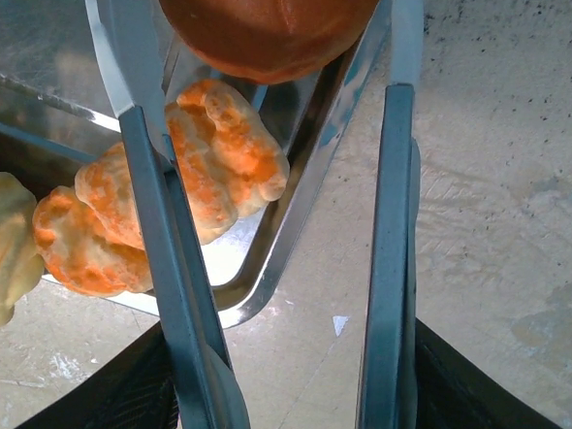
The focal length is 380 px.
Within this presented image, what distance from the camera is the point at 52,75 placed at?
0.175 metres

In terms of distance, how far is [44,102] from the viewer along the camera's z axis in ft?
0.587

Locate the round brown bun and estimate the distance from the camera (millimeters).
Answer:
(263, 21), 128 millimeters

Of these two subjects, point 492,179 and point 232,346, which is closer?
point 492,179

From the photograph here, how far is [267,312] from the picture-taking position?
0.717ft

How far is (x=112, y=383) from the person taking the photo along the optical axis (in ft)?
0.206

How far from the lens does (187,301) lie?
8.0cm

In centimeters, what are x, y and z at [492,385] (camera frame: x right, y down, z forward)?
(3.3, 2.7, 6.2)

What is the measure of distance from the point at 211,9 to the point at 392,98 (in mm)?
78

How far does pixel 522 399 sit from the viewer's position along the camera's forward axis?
24.5 cm

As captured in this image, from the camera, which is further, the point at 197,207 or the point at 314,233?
the point at 314,233

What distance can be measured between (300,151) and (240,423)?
0.421 ft

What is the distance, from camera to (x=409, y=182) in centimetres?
8.2

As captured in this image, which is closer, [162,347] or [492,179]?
[162,347]

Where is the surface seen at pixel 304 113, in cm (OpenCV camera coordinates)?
(0.9, -4.9, 18.4)

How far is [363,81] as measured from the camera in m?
0.180

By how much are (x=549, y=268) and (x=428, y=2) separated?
0.524 feet

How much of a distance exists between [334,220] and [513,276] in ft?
0.359
